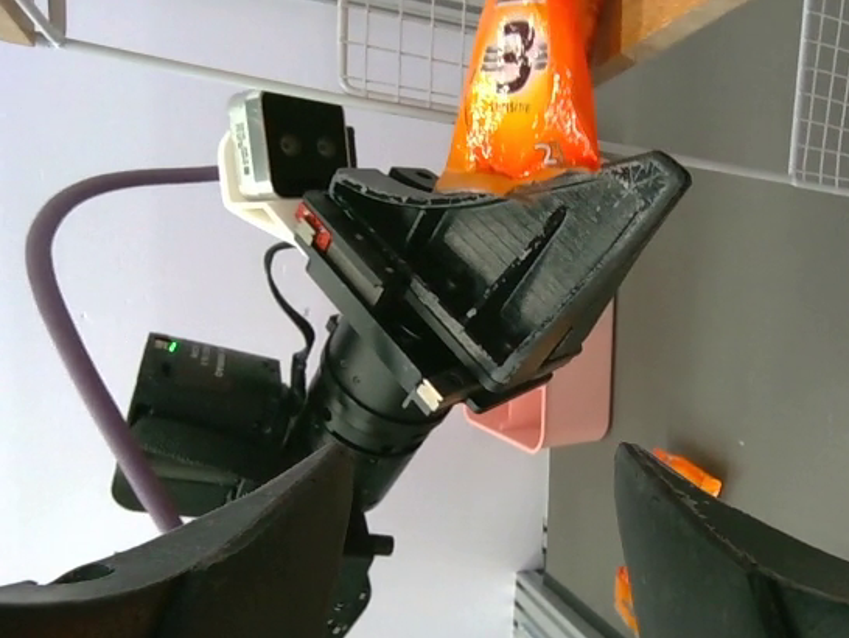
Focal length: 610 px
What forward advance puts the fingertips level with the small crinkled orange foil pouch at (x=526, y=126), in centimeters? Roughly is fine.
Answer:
10 cm
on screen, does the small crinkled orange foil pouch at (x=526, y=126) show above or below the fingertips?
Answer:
above
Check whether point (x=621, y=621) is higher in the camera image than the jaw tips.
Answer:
no
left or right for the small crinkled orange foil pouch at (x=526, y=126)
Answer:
right
